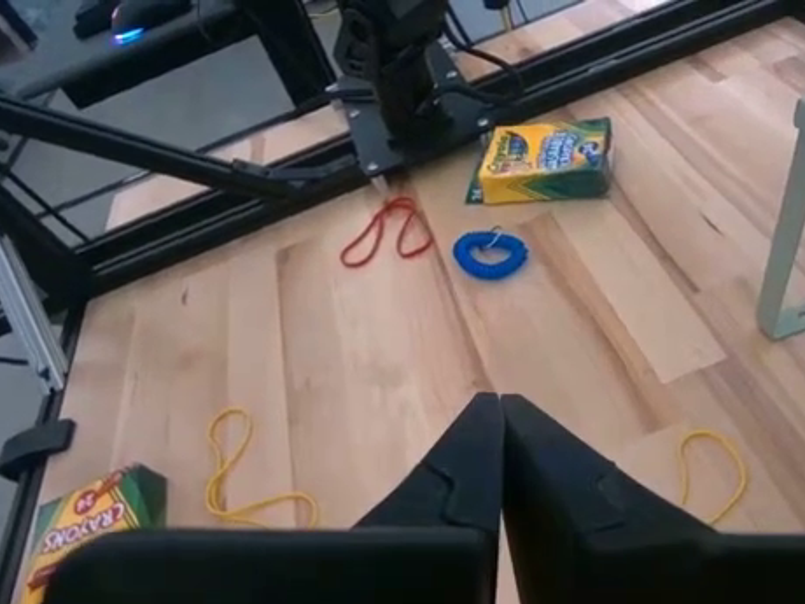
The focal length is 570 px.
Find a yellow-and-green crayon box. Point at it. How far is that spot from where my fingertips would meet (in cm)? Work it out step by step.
Where the fingertips would meet: at (508, 415), depth ≈ 10.9 cm
Yellow-and-green crayon box: at (546, 160), depth ≈ 45.6 cm
Ahead = object depth - fingertip depth = 45.6 - 10.9 = 34.7 cm
Right of the fingertips ≈ 6.5 cm
Down from the fingertips ≈ -14.7 cm
Straight-line distance = sqrt(ahead^2 + right^2 + down^2) = sqrt(34.7^2 + 6.5^2 + (-14.7)^2) = 38.2 cm
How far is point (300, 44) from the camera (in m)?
0.876
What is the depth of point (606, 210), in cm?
43.3
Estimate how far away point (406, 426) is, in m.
0.361
